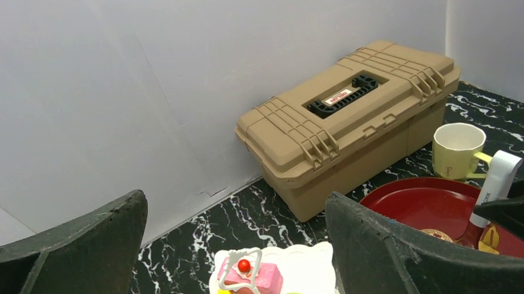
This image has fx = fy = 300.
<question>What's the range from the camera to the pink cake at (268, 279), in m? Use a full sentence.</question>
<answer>Looking through the camera, the pink cake at (268, 279) is about 0.310 m away.</answer>
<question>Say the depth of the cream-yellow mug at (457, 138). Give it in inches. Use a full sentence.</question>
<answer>The camera is separated from the cream-yellow mug at (457, 138) by 23.0 in.</answer>
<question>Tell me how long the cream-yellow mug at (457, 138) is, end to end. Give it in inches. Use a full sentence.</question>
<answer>The actual length of the cream-yellow mug at (457, 138) is close to 4.5 in.</answer>
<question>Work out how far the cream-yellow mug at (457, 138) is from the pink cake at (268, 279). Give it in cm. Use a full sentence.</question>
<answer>The direct distance between the cream-yellow mug at (457, 138) and the pink cake at (268, 279) works out to 51.4 cm.</answer>
